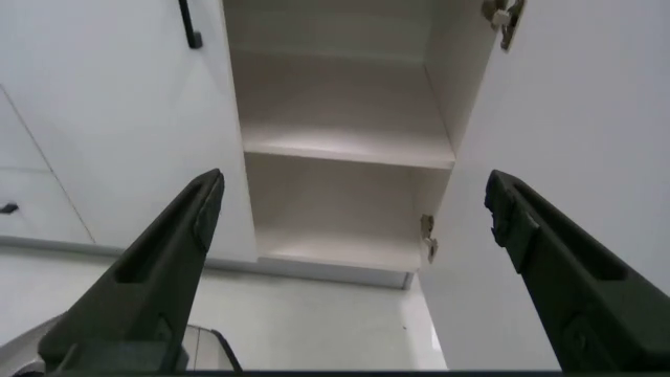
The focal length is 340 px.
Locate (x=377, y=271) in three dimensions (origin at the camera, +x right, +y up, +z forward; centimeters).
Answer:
(10.3, -18.9, 78.3)

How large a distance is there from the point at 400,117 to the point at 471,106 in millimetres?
171

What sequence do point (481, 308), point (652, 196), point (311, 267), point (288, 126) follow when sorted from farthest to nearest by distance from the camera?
point (311, 267), point (288, 126), point (481, 308), point (652, 196)

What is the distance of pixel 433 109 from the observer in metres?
0.70

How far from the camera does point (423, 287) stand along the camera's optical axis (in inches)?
27.87

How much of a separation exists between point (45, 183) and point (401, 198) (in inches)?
30.36

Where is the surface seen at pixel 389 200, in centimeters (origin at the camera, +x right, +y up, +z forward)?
(14.3, -2.8, 84.7)

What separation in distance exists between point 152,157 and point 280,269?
0.38m

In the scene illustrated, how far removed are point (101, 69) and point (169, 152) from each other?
0.16 meters

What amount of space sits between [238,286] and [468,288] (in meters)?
0.52

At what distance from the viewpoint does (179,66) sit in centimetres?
48.6

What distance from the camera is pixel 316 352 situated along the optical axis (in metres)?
0.70

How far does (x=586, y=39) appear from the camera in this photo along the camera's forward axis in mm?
294

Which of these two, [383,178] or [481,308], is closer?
[481,308]

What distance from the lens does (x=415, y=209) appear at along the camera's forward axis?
31.96 inches

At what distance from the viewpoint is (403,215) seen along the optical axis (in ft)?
2.69

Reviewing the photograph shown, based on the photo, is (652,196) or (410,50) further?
(410,50)

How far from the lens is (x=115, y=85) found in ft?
1.70

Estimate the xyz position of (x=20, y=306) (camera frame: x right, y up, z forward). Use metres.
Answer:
(-0.706, -0.265, 0.770)

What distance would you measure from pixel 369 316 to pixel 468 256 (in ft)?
1.03

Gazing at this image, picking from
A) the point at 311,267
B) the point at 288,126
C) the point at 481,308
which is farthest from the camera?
the point at 311,267

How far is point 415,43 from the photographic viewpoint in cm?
85.7

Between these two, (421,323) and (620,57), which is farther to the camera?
(421,323)
